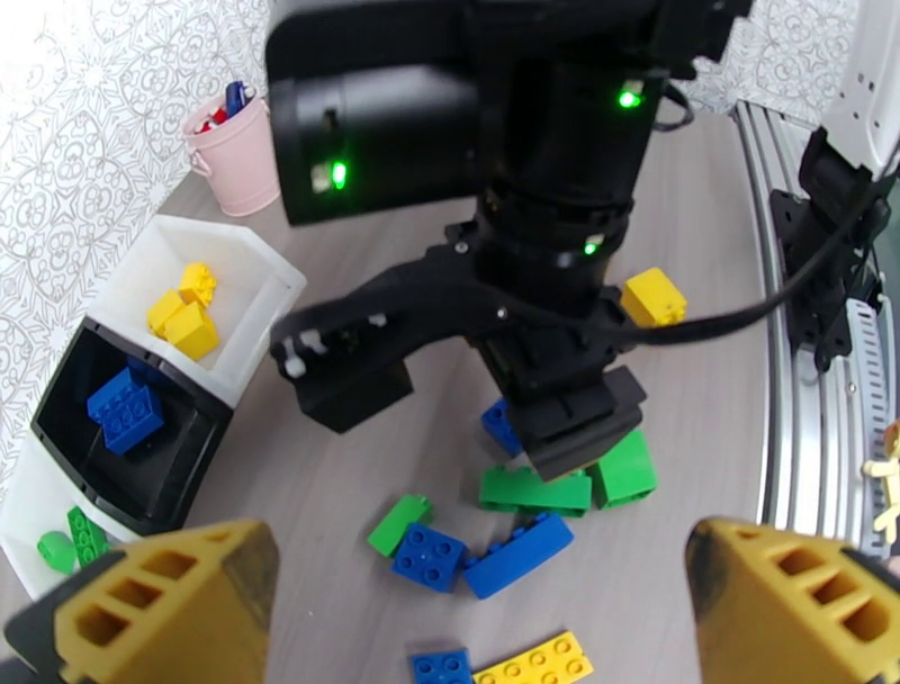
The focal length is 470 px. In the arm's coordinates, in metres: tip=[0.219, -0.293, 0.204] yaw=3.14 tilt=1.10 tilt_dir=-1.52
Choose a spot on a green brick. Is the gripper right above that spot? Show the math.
Green brick: at (414, 509)
Going straight down, the gripper lands at: (506, 595)
Offset right in the image ≈ -0.051 m
Offset up in the image ≈ 0.051 m
Image right, in the arm's axes = (cos(yaw), sin(yaw)) = (cos(3.14), sin(3.14)) = (-1.000, 0.002)
Image up, in the arm's axes = (-sin(yaw), cos(yaw)) = (-0.002, -1.000)
Move = offset right × image right + offset up × image up = -0.051 × (-1.000, 0.002) + 0.051 × (-0.002, -1.000) = (0.051, -0.051) m
New position = tip + move = (0.219, -0.293) + (0.051, -0.051) = (0.270, -0.344) m
Length of the move = √(0.051² + (-0.051)²) = 0.072 m
Lined up (within 0.02 m)? 0.072 ≥ 0.02, so no
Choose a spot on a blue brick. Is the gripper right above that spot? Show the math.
Blue brick: at (507, 561)
Going straight down, the gripper lands at: (506, 595)
Offset right in the image ≈ 0.002 m
Offset up in the image ≈ 0.019 m
Image right, in the arm's axes = (cos(yaw), sin(yaw)) = (cos(3.14), sin(3.14)) = (-1.000, 0.002)
Image up, in the arm's axes = (-sin(yaw), cos(yaw)) = (-0.002, -1.000)
Move = offset right × image right + offset up × image up = 0.002 × (-1.000, 0.002) + 0.019 × (-0.002, -1.000) = (-0.002, -0.019) m
New position = tip + move = (0.219, -0.293) + (-0.002, -0.019) = (0.217, -0.312) m
Length of the move = √((-0.002)² + (-0.019)²) = 0.019 m
Lined up (within 0.02 m)? 0.019 < 0.02, so yes
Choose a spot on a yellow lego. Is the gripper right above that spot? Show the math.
Yellow lego: at (654, 303)
Going straight down, the gripper lands at: (506, 595)
Offset right in the image ≈ 0.112 m
Offset up in the image ≈ 0.184 m
Image right, in the arm's axes = (cos(yaw), sin(yaw)) = (cos(3.14), sin(3.14)) = (-1.000, 0.002)
Image up, in the arm's axes = (-sin(yaw), cos(yaw)) = (-0.002, -1.000)
Move = offset right × image right + offset up × image up = 0.112 × (-1.000, 0.002) + 0.184 × (-0.002, -1.000) = (-0.112, -0.184) m
New position = tip + move = (0.219, -0.293) + (-0.112, -0.184) = (0.107, -0.477) m
Length of the move = √((-0.112)² + (-0.184)²) = 0.215 m
Lined up (within 0.02 m)? 0.215 ≥ 0.02, so no
